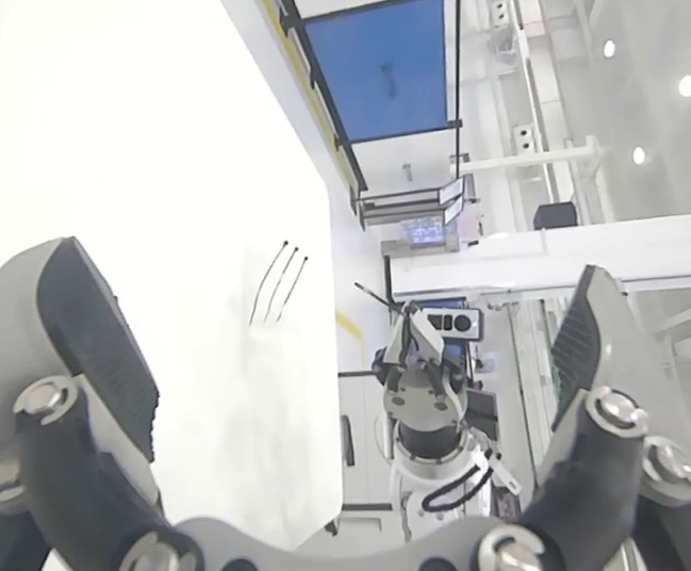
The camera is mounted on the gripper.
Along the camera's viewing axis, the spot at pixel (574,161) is 4.22 meters out.
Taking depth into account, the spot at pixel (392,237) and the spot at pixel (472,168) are 1.07 meters apart.
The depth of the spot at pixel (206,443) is 0.41 meters.
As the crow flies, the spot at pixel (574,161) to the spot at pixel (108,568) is 4.80 meters.
